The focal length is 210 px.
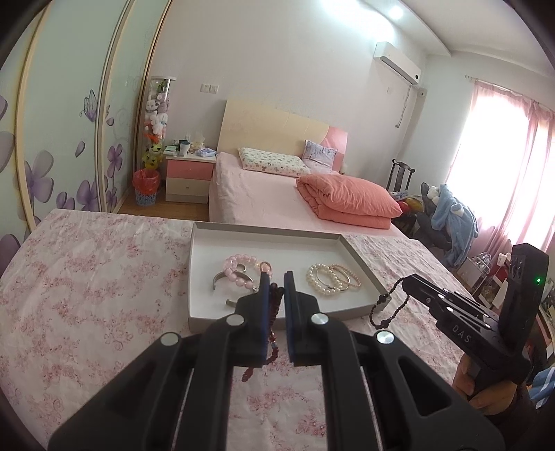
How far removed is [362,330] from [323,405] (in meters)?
0.15

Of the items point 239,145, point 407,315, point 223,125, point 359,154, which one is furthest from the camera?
point 359,154

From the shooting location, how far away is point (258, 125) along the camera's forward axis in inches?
79.28

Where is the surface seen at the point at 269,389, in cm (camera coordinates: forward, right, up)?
(18.7, -0.9, -18.2)

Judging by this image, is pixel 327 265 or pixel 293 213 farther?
pixel 293 213

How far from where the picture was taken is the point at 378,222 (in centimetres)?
145.2

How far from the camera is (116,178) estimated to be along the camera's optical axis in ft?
4.56

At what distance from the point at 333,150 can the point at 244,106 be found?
1.14m

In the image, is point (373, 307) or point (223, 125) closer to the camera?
point (373, 307)

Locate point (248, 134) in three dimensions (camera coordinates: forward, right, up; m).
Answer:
(2.030, -0.287, 0.941)

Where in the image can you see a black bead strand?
(385, 305)

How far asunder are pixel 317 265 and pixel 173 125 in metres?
2.10

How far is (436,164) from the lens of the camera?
2.22 m

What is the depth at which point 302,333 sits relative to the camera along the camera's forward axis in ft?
0.23

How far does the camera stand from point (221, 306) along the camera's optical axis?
27.0 centimetres

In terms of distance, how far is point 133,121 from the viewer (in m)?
1.48

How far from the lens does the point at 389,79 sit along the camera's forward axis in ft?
6.90

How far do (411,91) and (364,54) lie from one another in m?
1.06
